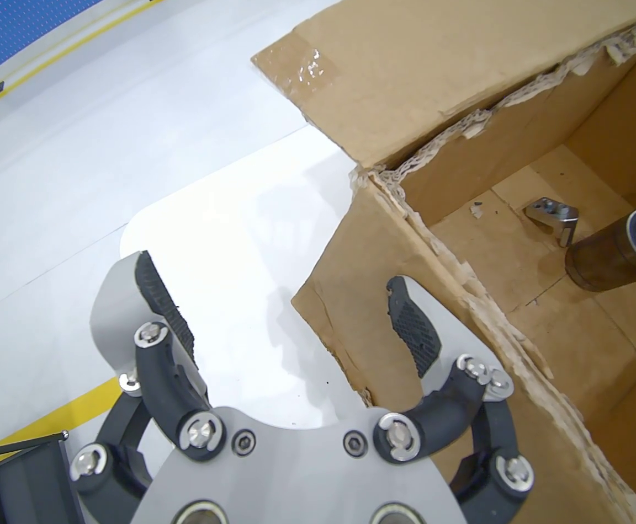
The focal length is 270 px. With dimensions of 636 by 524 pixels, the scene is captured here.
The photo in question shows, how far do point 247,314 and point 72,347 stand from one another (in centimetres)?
110.8

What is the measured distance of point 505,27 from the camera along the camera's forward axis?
0.466 feet

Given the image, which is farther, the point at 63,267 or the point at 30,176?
the point at 30,176

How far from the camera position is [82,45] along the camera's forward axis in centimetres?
159.0

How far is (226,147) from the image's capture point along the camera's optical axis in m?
1.16

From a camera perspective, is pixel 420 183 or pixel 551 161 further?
pixel 551 161

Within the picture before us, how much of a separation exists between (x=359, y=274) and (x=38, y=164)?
1976 millimetres

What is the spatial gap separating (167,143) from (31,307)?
935 mm

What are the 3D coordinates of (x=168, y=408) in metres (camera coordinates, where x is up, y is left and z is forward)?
(-0.038, 0.039, 0.065)

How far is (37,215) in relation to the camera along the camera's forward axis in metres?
1.13

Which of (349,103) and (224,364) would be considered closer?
(349,103)

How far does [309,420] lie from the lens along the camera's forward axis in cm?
22.9

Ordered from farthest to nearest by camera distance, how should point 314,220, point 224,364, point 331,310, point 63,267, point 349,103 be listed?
1. point 63,267
2. point 314,220
3. point 224,364
4. point 331,310
5. point 349,103

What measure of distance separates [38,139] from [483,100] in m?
2.17

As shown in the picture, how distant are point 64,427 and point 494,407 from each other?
1.31m

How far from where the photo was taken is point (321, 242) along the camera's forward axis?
11.17 inches

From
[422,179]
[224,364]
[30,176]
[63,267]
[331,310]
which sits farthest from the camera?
[30,176]

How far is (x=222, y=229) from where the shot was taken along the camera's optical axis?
0.965 feet

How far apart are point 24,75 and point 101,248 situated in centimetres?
183.3

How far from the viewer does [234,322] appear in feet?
0.85

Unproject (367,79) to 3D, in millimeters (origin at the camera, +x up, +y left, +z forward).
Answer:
(97, -27, 139)

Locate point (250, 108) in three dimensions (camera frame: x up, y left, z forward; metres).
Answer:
(0.742, 0.324, 1.231)

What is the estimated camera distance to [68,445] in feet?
2.60
